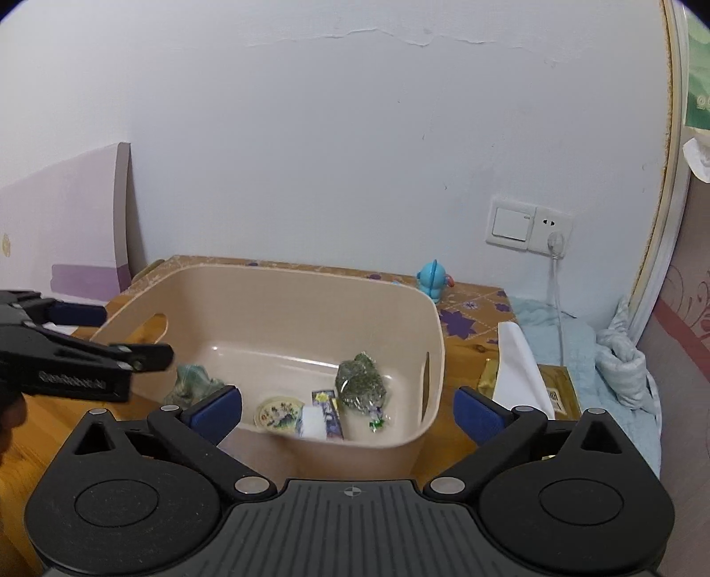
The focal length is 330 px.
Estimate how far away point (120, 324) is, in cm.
26.9
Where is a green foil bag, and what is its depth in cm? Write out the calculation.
Position in the image: (360, 382)
Edges: (337, 398), (386, 388)
Size in pixels = √((386 − 337)² + (398 − 388)²) = 50 px
Actual size ≈ 5.3 cm
Depth = focal length × actual size / size in pixels = 330 × 5.3 / 50 = 35.0 cm
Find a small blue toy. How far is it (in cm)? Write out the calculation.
Position in the image: (431, 282)
Edges: (421, 268), (443, 290)
Size in pixels = √((443 − 421)² + (290 − 268)²) = 31 px
Actual size ≈ 5.3 cm
Depth = focal length × actual size / size in pixels = 330 × 5.3 / 31 = 56.4 cm
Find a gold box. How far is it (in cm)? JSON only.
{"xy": [562, 393], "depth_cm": 26.8}
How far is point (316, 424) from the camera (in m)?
0.253
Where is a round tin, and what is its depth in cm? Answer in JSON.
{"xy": [278, 413], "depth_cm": 30.4}
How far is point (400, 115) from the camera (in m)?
0.493
